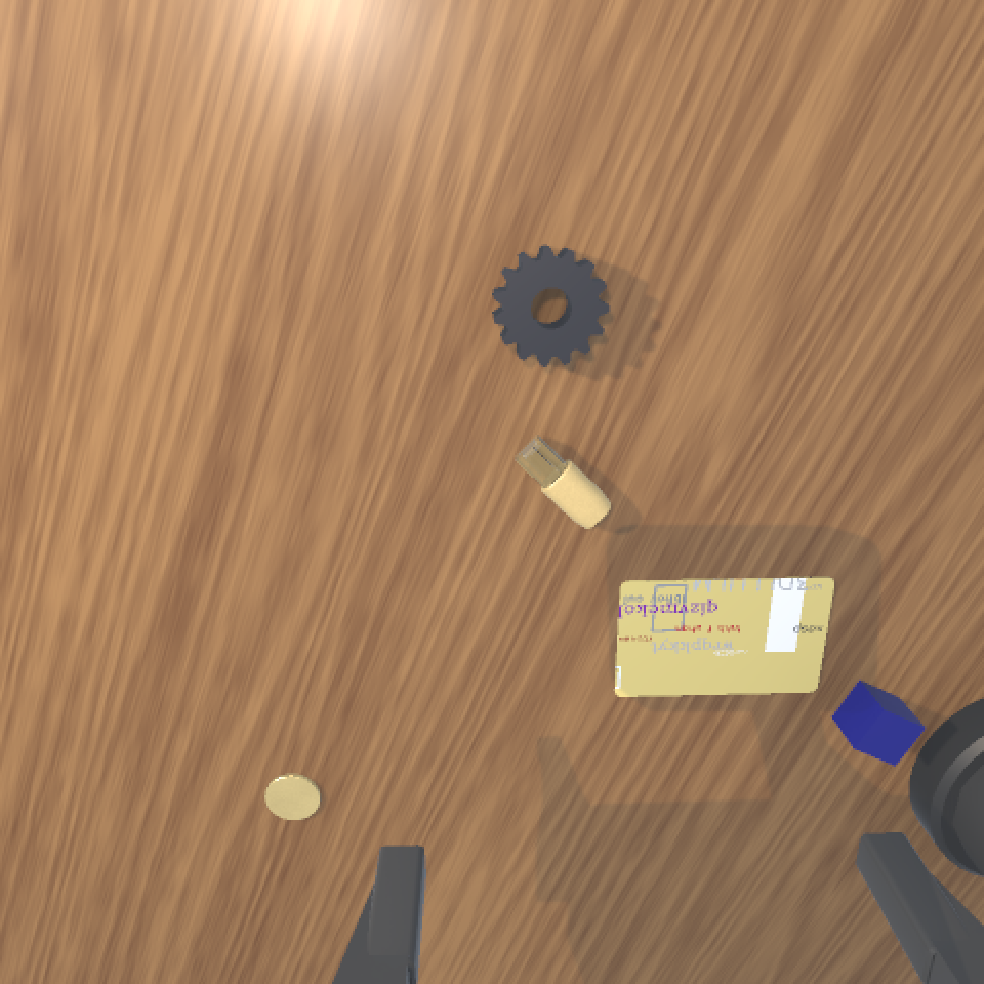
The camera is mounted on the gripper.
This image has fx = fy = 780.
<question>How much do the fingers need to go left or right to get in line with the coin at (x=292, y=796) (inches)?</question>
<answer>4.3 left</answer>
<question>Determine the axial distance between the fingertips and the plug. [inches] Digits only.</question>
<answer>6.4</answer>
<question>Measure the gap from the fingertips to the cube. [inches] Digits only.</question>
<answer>8.8</answer>
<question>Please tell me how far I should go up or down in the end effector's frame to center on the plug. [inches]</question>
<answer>0.3 up</answer>
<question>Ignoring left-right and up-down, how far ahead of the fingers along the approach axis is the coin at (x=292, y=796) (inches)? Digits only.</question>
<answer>6.7</answer>
